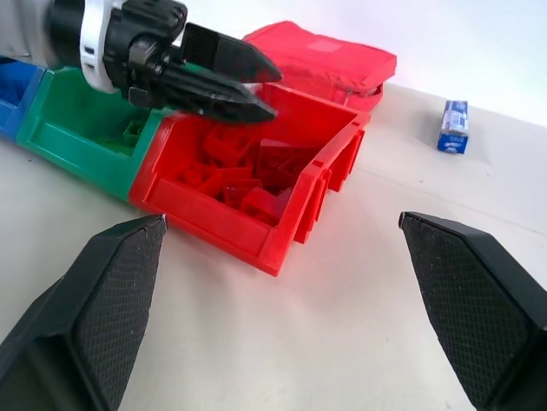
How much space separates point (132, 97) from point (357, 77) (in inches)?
13.11

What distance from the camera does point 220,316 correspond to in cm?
21.4

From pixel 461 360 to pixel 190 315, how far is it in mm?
169

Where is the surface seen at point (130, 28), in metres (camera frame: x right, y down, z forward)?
(-0.078, -0.097, 0.185)

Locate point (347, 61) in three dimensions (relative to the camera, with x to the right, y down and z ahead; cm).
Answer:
(10.9, -21.2, 50.4)

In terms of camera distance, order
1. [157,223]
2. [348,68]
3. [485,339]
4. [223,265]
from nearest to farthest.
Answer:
[485,339]
[157,223]
[223,265]
[348,68]

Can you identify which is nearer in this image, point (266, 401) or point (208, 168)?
point (266, 401)

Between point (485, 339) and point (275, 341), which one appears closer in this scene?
point (485, 339)

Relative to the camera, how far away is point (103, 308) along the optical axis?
2.46 inches

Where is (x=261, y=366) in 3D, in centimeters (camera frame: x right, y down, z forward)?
(-0.7, 9.1, 19.3)

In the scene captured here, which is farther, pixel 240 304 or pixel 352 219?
pixel 352 219

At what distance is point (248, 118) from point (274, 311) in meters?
0.12

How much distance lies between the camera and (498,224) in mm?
335

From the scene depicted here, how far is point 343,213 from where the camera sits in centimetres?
31.6

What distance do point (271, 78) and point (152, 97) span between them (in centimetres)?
9.4

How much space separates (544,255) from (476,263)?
1.014ft

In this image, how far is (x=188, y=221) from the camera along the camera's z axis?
0.752ft

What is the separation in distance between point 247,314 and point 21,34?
208 mm

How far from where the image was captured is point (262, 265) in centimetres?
20.4

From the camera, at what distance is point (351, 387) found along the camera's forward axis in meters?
0.19

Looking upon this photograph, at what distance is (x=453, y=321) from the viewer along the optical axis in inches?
3.03

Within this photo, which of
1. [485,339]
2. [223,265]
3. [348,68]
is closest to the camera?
[485,339]

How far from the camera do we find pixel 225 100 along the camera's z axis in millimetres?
190
